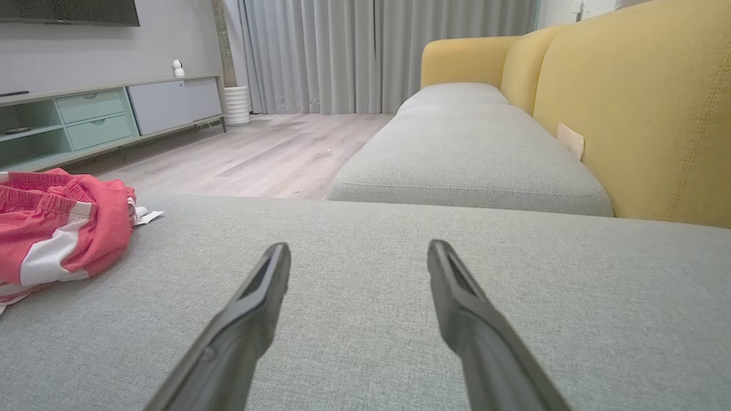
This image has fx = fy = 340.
The low TV cabinet at 70,121 is at a depth of 1836 millimetres.
Of the point at 241,360 and the point at 14,30, the one sitting further away is the point at 14,30.
The range from the camera to the garment at 35,229 is 297 millimetres.
Of the point at 366,197 and the point at 198,162, nearest the camera position is the point at 366,197.
